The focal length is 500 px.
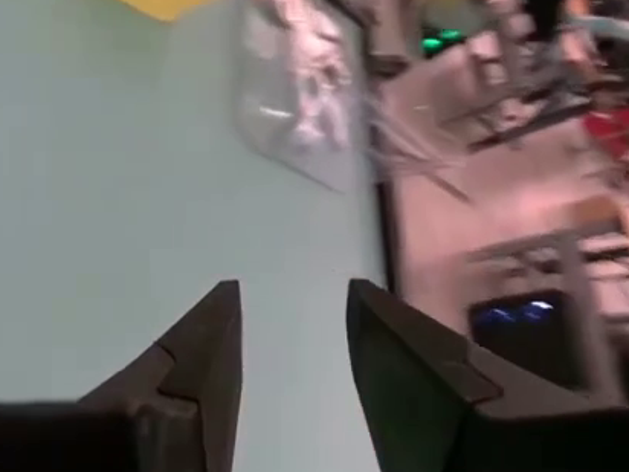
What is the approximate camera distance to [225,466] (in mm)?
83

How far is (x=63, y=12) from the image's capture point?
27.6 centimetres

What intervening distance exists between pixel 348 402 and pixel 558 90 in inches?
141.45

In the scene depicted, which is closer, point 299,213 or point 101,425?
point 101,425

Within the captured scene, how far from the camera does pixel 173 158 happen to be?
1.041ft

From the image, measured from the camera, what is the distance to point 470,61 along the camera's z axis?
3581 millimetres

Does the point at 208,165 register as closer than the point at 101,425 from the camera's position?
No

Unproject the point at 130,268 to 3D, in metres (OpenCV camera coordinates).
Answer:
(-0.104, 0.018, 0.270)

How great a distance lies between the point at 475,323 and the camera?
288.9 cm

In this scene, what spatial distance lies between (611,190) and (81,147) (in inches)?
164.09

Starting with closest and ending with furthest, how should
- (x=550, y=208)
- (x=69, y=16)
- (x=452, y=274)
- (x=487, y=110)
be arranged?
(x=69, y=16) < (x=452, y=274) < (x=487, y=110) < (x=550, y=208)

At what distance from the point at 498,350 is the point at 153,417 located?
2976mm

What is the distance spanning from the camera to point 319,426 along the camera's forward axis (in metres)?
0.364

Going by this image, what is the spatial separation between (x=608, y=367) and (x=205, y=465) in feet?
9.420

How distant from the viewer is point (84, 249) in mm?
249

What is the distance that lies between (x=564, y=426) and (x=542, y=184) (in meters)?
4.707

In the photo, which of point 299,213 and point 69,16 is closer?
point 69,16

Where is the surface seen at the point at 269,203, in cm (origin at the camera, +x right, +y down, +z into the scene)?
(-3.6, -2.5, 38.5)

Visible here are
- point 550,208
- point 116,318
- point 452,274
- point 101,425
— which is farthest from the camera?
point 550,208

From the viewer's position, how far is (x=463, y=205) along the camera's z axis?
331.2cm

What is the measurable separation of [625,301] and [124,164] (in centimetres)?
329.4

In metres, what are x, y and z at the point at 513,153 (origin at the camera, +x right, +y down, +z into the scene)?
(1.682, -0.709, 4.506)

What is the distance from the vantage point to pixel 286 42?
0.465 m
